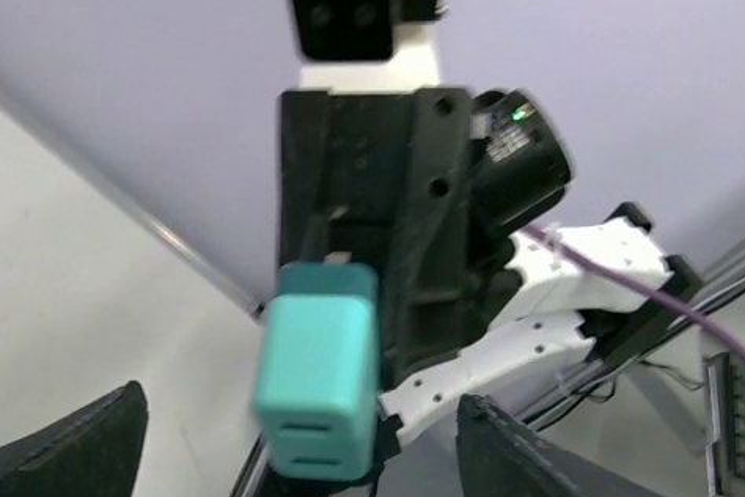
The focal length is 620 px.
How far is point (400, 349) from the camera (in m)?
0.18
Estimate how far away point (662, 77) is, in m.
0.65
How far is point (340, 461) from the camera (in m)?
0.16
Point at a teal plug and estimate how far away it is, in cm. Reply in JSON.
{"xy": [318, 370], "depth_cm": 14.4}
